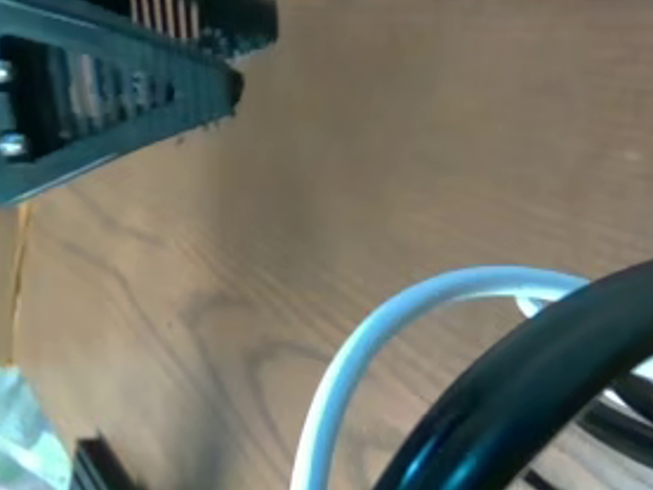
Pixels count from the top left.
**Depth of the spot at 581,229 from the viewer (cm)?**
28.2cm

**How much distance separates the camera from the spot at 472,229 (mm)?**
324mm

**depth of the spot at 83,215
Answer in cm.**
76.0cm

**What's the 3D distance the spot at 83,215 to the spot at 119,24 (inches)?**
23.2in

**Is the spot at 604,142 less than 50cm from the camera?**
yes

